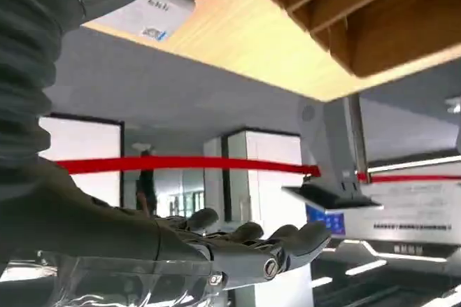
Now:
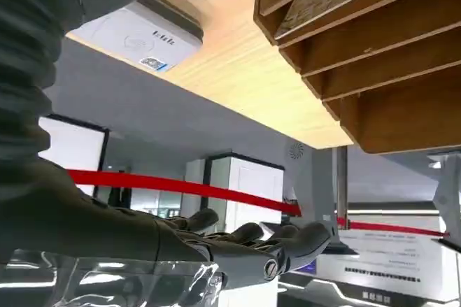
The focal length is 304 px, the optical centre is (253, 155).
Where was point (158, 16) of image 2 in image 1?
out of view
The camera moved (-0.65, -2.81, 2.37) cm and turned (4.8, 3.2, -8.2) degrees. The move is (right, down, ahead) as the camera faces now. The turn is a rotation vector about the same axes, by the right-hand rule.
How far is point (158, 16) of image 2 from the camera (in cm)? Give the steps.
Match in image 1: out of view, so can't triangulate
Estimated depth ~ 26.9 cm
